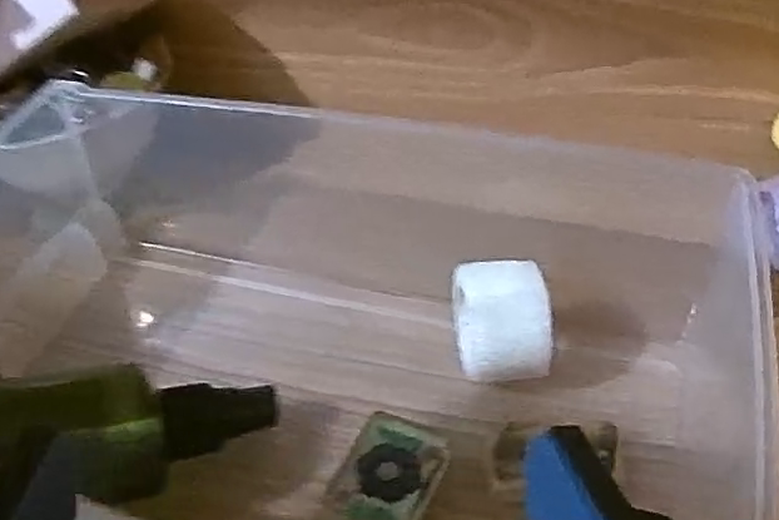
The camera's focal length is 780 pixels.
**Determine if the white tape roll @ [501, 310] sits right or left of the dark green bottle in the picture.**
right

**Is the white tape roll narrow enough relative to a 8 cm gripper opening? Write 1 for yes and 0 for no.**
1

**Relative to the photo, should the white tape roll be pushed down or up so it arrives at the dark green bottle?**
down

